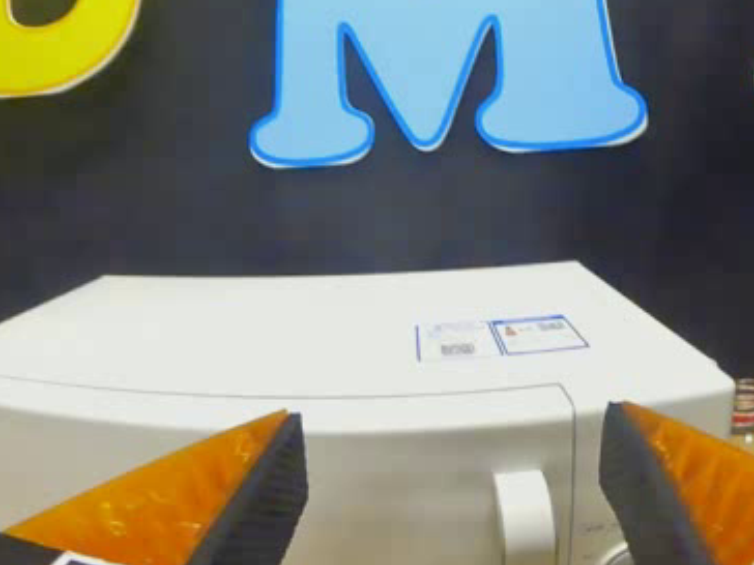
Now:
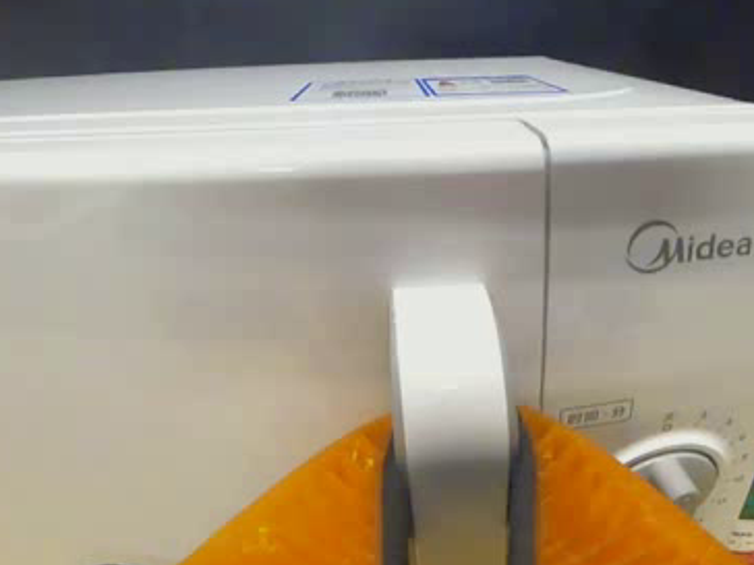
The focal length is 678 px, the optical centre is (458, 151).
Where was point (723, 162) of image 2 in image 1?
[678, 406]
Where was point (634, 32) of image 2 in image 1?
[652, 223]
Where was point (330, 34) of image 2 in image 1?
[407, 237]
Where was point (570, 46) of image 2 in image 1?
[598, 251]
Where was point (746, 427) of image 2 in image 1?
hidden
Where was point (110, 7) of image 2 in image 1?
[220, 210]
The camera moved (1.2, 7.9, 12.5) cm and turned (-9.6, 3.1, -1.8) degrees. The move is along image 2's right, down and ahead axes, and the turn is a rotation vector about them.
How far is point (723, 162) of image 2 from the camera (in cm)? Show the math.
Same point in image 1: (678, 406)
Lens distortion: too large to triangulate
Depth ≈ 14.5 cm
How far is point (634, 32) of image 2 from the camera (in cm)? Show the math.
Same point in image 1: (652, 223)
Lens distortion: too large to triangulate
Depth ≈ 47.4 cm
